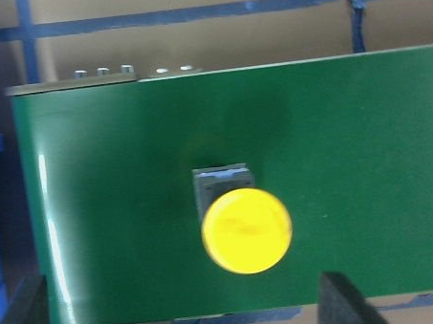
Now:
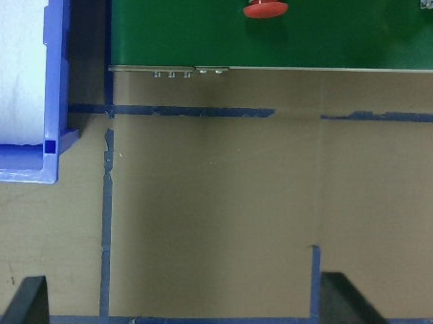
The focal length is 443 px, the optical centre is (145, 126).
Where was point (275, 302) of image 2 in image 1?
out of view
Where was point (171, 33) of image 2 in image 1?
[126, 280]
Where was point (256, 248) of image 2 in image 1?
out of view
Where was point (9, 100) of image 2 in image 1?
out of view
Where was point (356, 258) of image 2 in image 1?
out of view
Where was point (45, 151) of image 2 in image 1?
out of view
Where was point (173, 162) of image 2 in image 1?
out of view
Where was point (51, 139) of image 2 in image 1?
out of view
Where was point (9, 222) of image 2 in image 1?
out of view
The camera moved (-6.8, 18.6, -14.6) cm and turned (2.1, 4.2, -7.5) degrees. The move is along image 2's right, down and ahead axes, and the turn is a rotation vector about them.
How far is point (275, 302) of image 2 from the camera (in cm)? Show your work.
Same point in image 1: out of view, so can't triangulate
Depth by eye ≈ 50.5 cm
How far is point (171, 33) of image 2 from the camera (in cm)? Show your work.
Same point in image 1: (126, 280)
Lens distortion: small
Without the rotation = (126, 280) rotated by (-2.1, -4.2, 7.5) degrees = (71, 294)
Shift in y = 294 − 33 = 261 px
Pixels from centre = 294 − 126 = 168 px
Depth = (focal length × move down − pixels from centre × move ahead) / shift = (443 × 18.6 − 168 × (-14.6)) / 261 = (8239.8 − (-2452.8)) / 261 = 10692.6 / 261 = 41.0 cm
